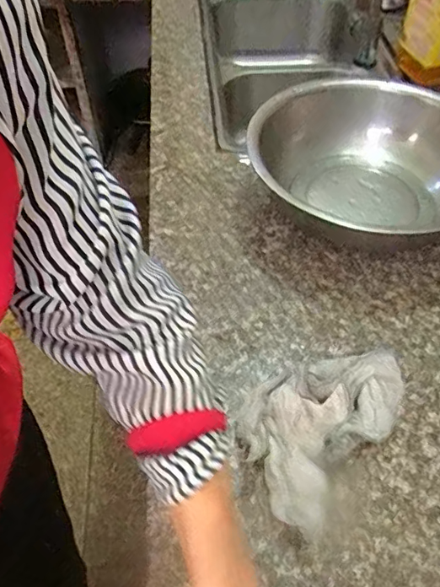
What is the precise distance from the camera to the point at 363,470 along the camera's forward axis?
513 mm

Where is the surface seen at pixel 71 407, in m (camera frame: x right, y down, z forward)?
(-0.414, 0.322, 1.400)

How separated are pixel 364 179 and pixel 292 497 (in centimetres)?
54.1

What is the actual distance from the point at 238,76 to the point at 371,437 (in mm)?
895

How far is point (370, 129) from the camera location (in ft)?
2.699

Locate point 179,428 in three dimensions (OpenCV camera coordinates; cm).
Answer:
(-2.8, 9.4, 34.5)

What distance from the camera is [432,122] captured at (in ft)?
2.724

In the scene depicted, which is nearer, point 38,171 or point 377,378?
point 38,171

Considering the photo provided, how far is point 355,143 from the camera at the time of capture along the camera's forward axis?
0.839 metres

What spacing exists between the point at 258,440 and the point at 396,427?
0.536 feet

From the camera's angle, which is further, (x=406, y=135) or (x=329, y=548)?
(x=406, y=135)

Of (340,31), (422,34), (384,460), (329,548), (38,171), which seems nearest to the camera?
(38,171)

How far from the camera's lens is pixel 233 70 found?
45.77 inches

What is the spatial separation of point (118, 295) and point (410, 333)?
440 mm

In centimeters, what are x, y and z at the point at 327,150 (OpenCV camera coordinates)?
(17.8, -23.3, 85.2)

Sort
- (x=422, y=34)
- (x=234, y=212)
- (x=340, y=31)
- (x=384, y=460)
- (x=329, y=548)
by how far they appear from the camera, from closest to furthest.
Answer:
(x=329, y=548), (x=384, y=460), (x=234, y=212), (x=422, y=34), (x=340, y=31)

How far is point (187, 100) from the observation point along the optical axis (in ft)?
3.256

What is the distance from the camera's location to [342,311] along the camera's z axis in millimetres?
654

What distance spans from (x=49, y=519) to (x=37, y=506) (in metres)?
0.038

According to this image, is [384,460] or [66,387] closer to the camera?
[384,460]

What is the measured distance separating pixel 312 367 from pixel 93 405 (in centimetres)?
100.5

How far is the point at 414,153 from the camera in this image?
83.7cm

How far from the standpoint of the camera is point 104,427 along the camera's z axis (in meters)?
1.388
